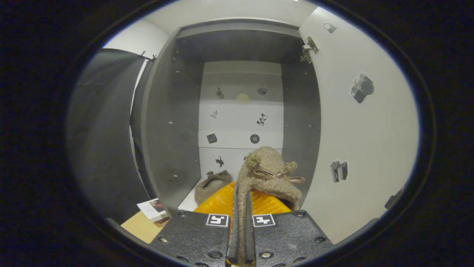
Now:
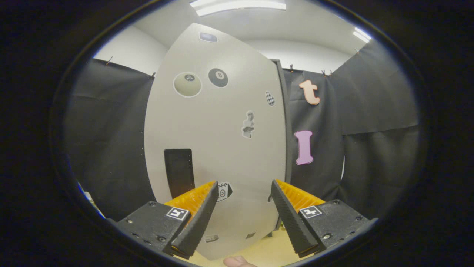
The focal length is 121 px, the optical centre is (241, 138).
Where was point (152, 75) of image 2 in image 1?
[141, 55]
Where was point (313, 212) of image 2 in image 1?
on the gripper
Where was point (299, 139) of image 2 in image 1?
hidden
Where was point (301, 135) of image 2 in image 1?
hidden
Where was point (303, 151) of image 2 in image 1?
hidden
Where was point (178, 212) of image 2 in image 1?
on the gripper
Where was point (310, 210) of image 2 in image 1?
on the gripper
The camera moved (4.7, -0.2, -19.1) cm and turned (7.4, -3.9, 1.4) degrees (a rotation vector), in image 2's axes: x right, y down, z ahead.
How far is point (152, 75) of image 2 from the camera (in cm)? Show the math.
In image 1: (141, 55)
Lens distortion: too large to triangulate
Estimated depth ≈ 84.0 cm
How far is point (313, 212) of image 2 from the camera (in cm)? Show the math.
In image 1: it moves with the camera, so can't triangulate
Estimated depth ≈ 6.3 cm
